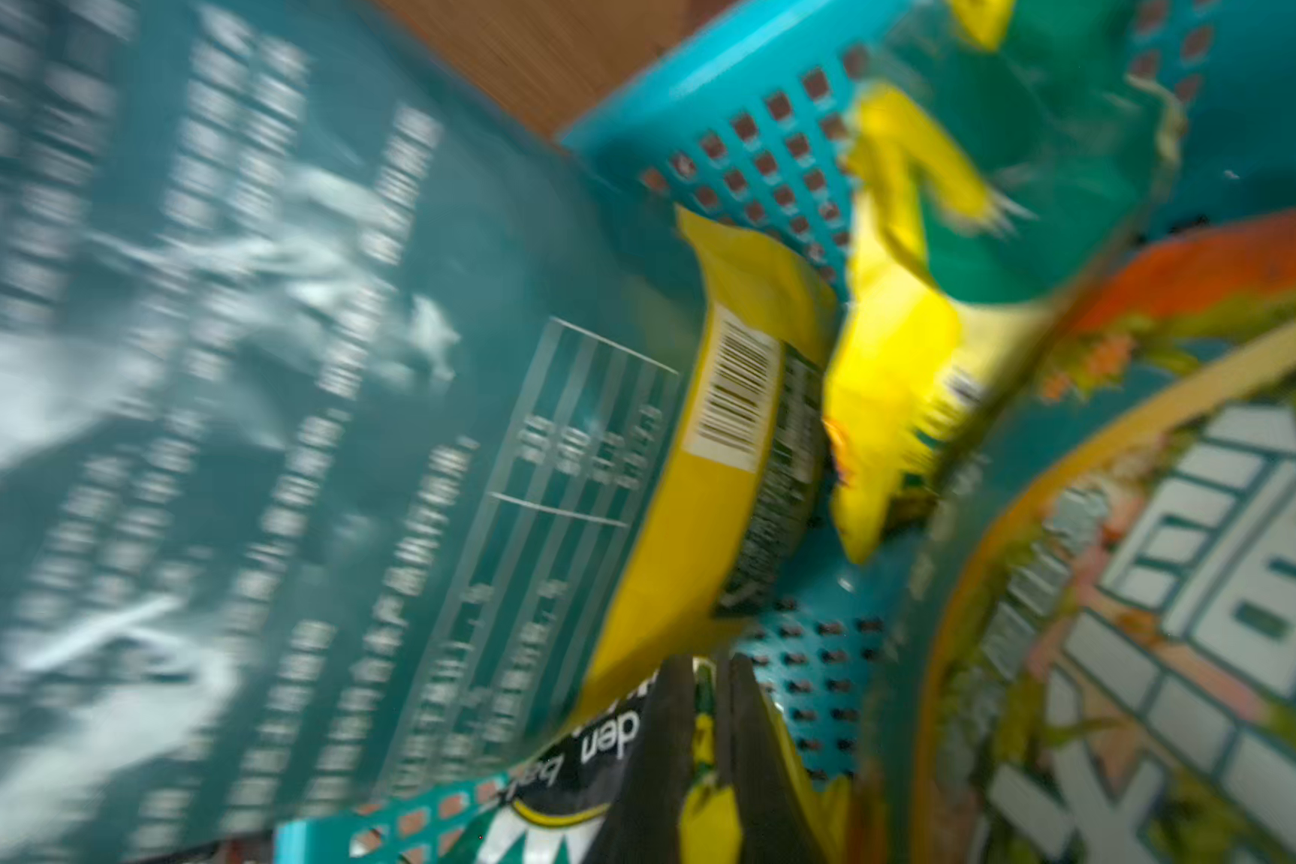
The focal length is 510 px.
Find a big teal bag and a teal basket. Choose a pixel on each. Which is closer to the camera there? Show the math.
Big teal bag: at (400, 453), depth ≈ 9.8 cm
Teal basket: at (1281, 46), depth ≈ 12.6 cm
Compare the depths: 9.8 < 12.6
Closer: big teal bag
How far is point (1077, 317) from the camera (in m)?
0.098
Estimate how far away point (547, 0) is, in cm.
19.7
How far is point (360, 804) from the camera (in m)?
0.108
